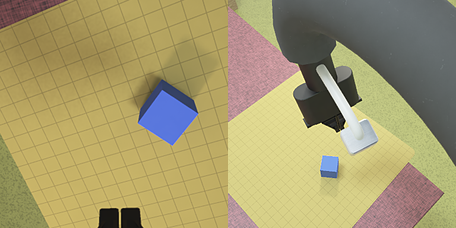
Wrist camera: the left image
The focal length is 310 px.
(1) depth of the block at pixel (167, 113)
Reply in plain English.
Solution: The block at pixel (167, 113) appears at a camera distance of 26.8 cm.
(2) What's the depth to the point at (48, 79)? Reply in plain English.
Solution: The depth of the point at (48, 79) is 31.3 cm.
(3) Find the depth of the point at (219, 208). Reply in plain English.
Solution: The camera sees the point at (219, 208) at a depth of 33.8 cm.
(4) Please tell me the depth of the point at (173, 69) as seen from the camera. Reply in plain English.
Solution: By my estimate, the point at (173, 69) is 29.1 cm from the camera.
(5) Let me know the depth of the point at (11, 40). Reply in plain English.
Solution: The distance from the camera to the point at (11, 40) comes out to 30.4 cm.
